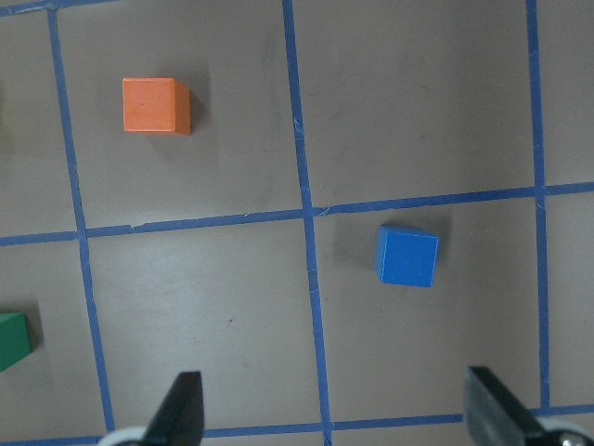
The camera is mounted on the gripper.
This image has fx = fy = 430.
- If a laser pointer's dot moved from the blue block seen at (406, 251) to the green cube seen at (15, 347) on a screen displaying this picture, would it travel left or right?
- Left
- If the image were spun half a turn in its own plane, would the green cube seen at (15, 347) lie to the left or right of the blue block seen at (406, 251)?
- Right
